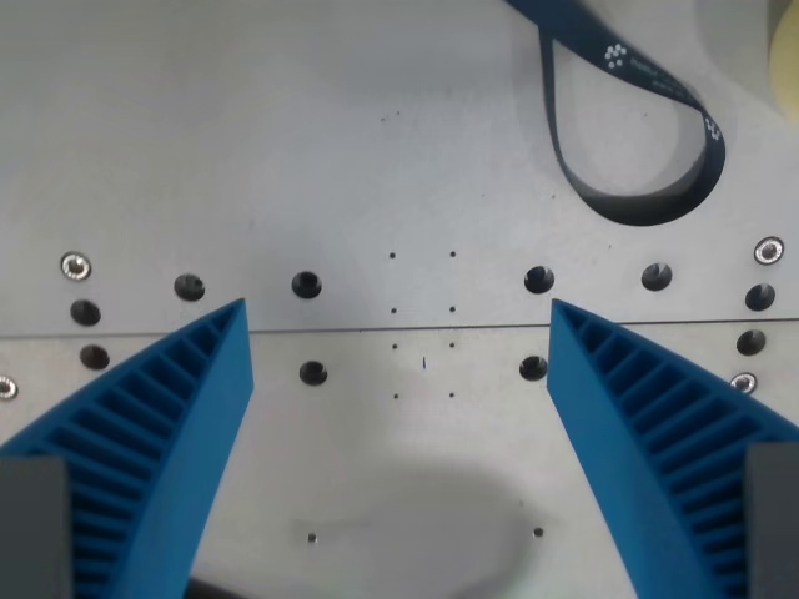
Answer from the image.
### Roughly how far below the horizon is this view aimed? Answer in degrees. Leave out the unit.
66

